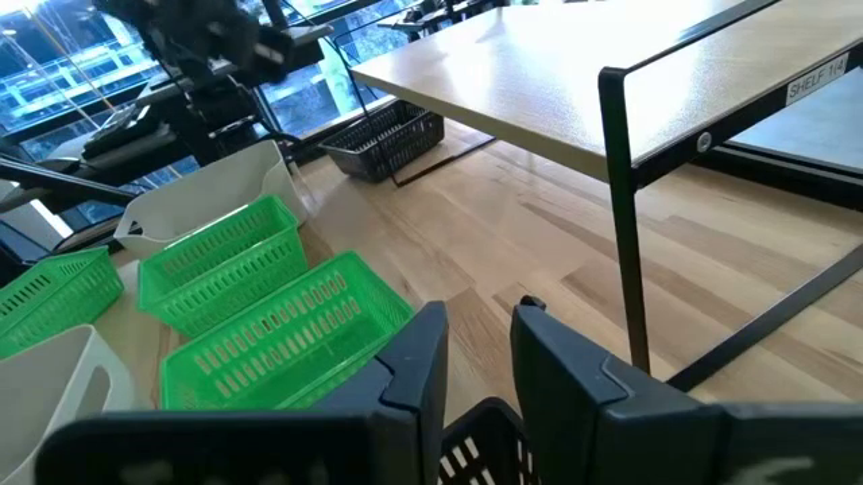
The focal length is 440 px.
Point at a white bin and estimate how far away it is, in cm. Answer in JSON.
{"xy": [175, 209], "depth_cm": 58.7}
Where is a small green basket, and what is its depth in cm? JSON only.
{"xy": [223, 268], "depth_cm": 38.9}
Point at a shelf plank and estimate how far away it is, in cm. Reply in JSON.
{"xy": [502, 72], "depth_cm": 29.1}
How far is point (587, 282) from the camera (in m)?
0.325
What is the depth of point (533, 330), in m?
0.087
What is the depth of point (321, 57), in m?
1.089
